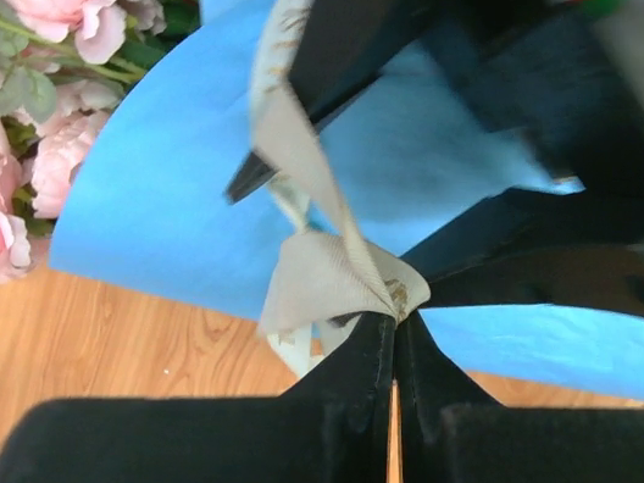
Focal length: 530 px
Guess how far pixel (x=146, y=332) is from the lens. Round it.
About 0.37 m.

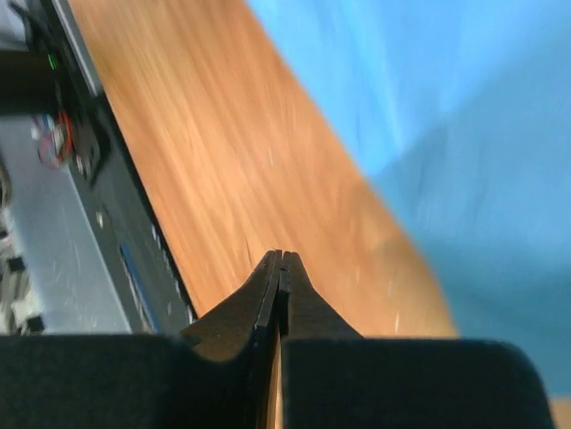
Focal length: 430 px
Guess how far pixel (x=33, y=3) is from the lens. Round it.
About 0.42 m.

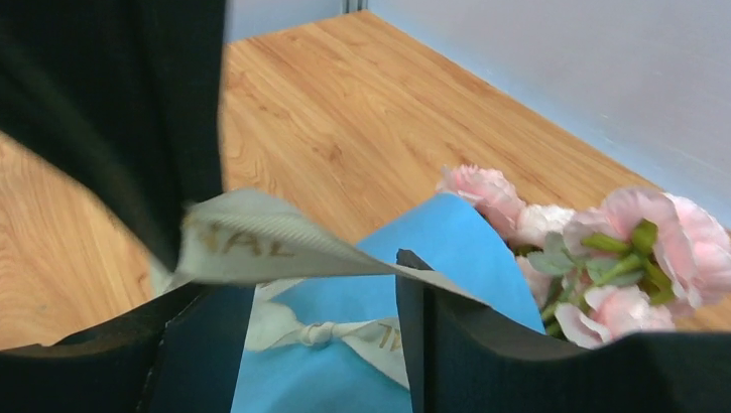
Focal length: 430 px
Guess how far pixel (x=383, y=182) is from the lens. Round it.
About 0.41 m.

